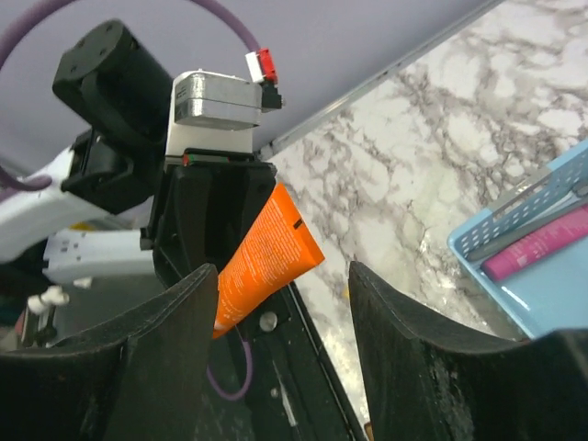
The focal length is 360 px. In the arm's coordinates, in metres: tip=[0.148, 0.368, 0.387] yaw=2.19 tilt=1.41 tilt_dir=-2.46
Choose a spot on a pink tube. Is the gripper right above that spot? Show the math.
Pink tube: at (541, 254)
Going straight down, the gripper lands at: (409, 376)
Gap right in the image ≈ 0.179 m
Gap up in the image ≈ 0.120 m
Image right, in the arm's axes = (cos(yaw), sin(yaw)) = (cos(2.19), sin(2.19)) = (-0.580, 0.814)
Image up, in the arm's axes = (-sin(yaw), cos(yaw)) = (-0.814, -0.580)
Move = gap right · image right + gap up · image up = 0.179 · (-0.580, 0.814) + 0.120 · (-0.814, -0.580) = (-0.201, 0.076) m
Goal = tip + move = (0.148, 0.368) + (-0.201, 0.076) = (-0.053, 0.444) m
Length of the move = √((-0.201)² + 0.076²) = 0.215 m
Lined up (within 0.02 m)? 0.215 ≥ 0.02, so no
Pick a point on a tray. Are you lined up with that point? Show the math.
Tray: at (551, 184)
Going straight down, the gripper lands at: (409, 376)
Gap right in the image ≈ 0.206 m
Gap up in the image ≈ 0.191 m
Image right, in the arm's axes = (cos(yaw), sin(yaw)) = (cos(2.19), sin(2.19)) = (-0.580, 0.814)
Image up, in the arm's axes = (-sin(yaw), cos(yaw)) = (-0.814, -0.580)
Move = gap right · image right + gap up · image up = 0.206 · (-0.580, 0.814) + 0.191 · (-0.814, -0.580) = (-0.275, 0.057) m
Goal = tip + move = (0.148, 0.368) + (-0.275, 0.057) = (-0.127, 0.425) m
Length of the move = √((-0.275)² + 0.057²) = 0.281 m
Lined up (within 0.02 m)? 0.281 ≥ 0.02, so no
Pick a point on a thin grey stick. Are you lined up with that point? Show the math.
Thin grey stick: at (514, 232)
Going straight down, the gripper lands at: (409, 376)
Gap right in the image ≈ 0.158 m
Gap up in the image ≈ 0.150 m
Image right, in the arm's axes = (cos(yaw), sin(yaw)) = (cos(2.19), sin(2.19)) = (-0.580, 0.814)
Image up, in the arm's axes = (-sin(yaw), cos(yaw)) = (-0.814, -0.580)
Move = gap right · image right + gap up · image up = 0.158 · (-0.580, 0.814) + 0.150 · (-0.814, -0.580) = (-0.214, 0.042) m
Goal = tip + move = (0.148, 0.368) + (-0.214, 0.042) = (-0.066, 0.410) m
Length of the move = √((-0.214)² + 0.042²) = 0.218 m
Lined up (within 0.02 m)? 0.218 ≥ 0.02, so no
